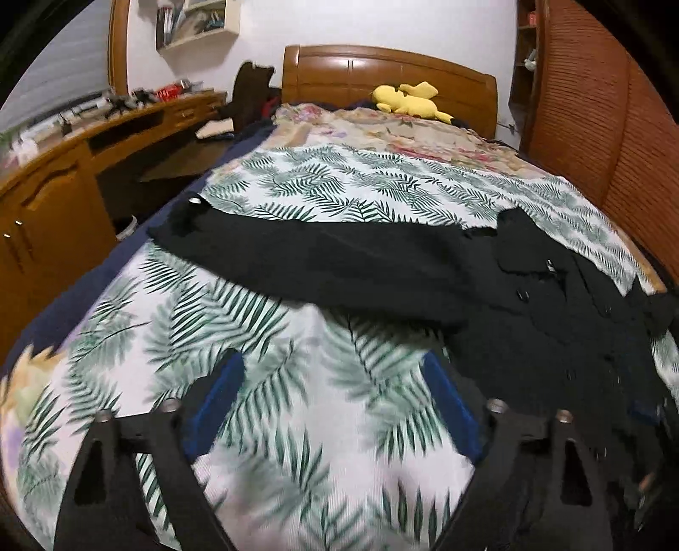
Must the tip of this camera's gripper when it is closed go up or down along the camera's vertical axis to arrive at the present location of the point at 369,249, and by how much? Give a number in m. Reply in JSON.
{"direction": "up", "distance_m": 0.073}

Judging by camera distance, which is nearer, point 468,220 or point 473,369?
point 473,369

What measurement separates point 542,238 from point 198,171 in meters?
0.988

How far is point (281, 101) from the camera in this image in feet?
4.152

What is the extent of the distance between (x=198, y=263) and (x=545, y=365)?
15.64 inches

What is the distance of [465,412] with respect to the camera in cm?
7.6

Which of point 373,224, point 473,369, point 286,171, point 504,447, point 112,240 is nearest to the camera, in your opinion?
point 504,447

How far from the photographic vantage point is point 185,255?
0.968 feet

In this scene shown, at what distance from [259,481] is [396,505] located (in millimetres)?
88

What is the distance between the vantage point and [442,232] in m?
0.273

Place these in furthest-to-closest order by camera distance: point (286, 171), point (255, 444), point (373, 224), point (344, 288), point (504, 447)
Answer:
point (286, 171) > point (373, 224) > point (344, 288) > point (255, 444) > point (504, 447)

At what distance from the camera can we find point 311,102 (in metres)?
1.258

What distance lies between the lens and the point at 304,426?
0.521 ft

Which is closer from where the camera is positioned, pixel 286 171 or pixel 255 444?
pixel 255 444

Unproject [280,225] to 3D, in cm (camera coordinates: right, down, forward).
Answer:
(-6.6, -7.5, 31.7)

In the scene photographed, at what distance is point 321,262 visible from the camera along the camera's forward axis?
0.265 metres

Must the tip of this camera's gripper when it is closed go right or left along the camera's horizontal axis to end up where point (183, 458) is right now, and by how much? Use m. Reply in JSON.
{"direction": "left", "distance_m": 0.041}

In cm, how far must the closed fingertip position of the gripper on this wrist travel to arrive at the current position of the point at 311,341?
8.4

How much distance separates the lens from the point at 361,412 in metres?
0.171

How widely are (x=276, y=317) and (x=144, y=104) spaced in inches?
55.16

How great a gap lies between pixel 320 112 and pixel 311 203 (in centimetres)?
102.5

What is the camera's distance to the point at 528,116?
1.008 meters

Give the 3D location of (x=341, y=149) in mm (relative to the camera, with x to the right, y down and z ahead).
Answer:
(22, -384, 671)

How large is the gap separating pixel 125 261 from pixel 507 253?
55.5 centimetres

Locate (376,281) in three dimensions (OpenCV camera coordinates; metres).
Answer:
(0.040, -0.004, 0.244)

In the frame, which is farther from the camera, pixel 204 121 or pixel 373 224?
pixel 204 121

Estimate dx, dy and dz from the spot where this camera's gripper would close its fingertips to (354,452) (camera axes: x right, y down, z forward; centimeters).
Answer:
(1.4, 7.6, 1.8)
